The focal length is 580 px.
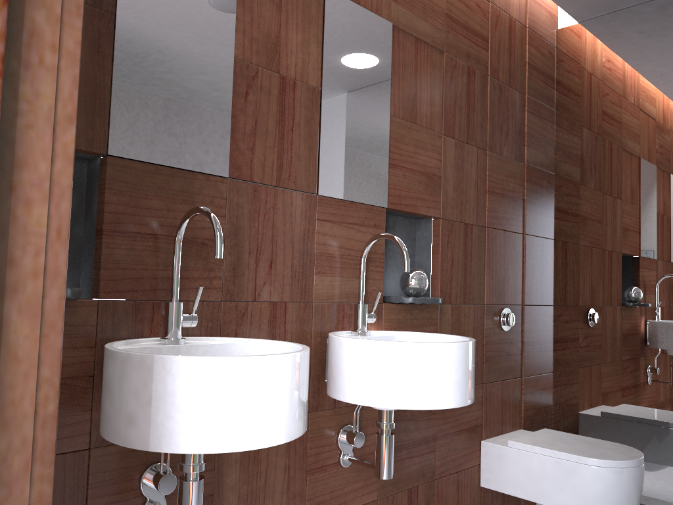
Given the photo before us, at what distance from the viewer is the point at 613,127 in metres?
2.66

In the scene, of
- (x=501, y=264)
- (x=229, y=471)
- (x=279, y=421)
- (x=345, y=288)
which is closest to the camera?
(x=279, y=421)

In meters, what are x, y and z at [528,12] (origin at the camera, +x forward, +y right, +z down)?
(2.68, 0.88, -1.10)

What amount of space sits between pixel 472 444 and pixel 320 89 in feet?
4.84

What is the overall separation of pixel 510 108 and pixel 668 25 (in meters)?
0.76

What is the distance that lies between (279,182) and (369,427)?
0.84 metres

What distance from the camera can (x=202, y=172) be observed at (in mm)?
1451

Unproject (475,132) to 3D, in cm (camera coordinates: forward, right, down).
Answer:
(236, 56, -49)

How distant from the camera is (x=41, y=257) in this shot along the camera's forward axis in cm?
56

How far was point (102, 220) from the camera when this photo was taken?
1282 mm

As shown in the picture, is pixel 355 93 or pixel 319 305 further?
pixel 355 93

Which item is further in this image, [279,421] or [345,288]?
[345,288]

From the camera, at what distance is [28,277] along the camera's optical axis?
0.55 metres

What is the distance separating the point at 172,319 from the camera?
51.8 inches

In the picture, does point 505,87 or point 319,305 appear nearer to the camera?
point 319,305

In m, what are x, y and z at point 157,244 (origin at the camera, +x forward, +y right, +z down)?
(1.36, -0.42, -0.02)

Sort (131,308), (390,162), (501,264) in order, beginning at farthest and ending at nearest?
(501,264) → (390,162) → (131,308)

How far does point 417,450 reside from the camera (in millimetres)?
2040

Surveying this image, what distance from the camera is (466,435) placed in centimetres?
226

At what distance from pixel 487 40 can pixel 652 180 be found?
94 cm

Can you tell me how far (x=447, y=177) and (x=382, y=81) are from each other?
475 millimetres

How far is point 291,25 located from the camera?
1.67 metres

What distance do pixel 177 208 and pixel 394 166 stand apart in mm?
846
